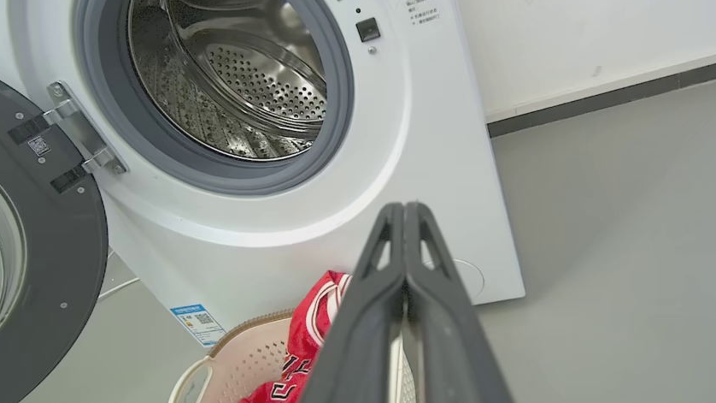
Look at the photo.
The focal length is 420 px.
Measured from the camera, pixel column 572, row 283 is 662 millimetres away.
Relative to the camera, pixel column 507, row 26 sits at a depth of 952 millimetres.
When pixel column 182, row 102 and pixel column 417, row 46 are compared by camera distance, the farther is pixel column 182, row 102.
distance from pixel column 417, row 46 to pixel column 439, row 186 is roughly 182 millimetres
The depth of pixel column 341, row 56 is 482 millimetres.
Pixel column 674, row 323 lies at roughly 543 millimetres from the camera.
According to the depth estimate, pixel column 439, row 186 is 542 millimetres from the camera.
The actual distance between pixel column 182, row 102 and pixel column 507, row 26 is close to 733 millimetres.
